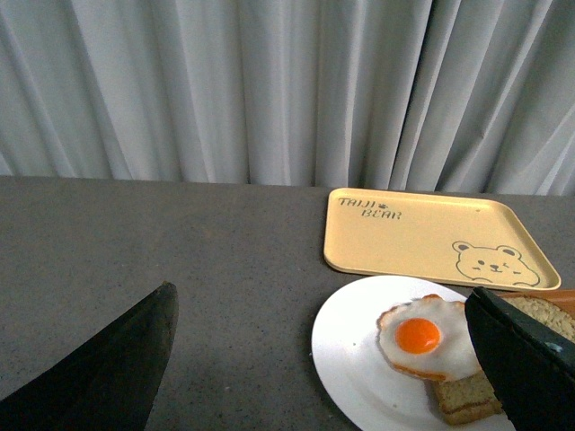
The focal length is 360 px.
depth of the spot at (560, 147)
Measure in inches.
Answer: 24.2 in
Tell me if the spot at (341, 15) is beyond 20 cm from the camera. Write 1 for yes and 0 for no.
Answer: 1
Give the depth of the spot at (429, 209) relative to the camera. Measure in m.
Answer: 0.627 m
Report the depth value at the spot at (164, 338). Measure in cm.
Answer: 9.1 cm
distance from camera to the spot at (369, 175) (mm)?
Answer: 695 mm
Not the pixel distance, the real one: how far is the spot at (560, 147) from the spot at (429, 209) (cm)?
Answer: 24.8 cm
